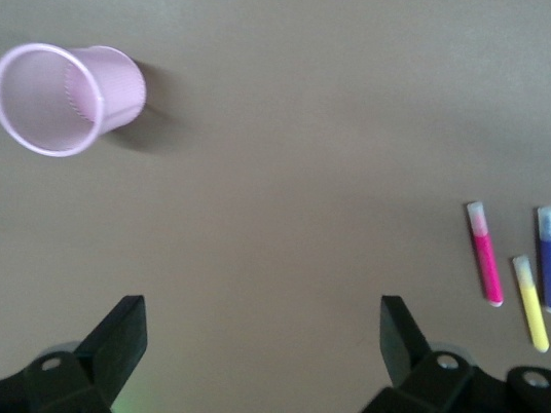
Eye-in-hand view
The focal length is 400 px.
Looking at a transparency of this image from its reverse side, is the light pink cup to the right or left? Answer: right
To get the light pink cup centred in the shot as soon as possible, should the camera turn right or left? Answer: left
